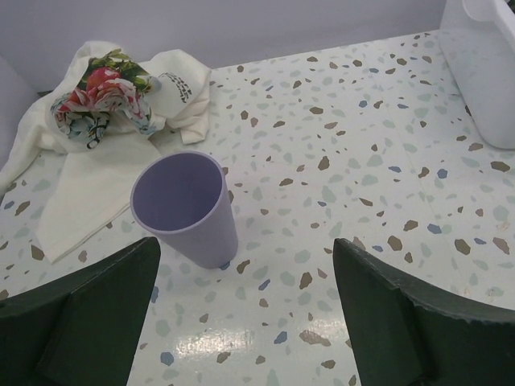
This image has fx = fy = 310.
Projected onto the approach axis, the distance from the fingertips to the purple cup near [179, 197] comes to 141 mm.
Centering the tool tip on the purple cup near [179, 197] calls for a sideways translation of 79 mm to the left.
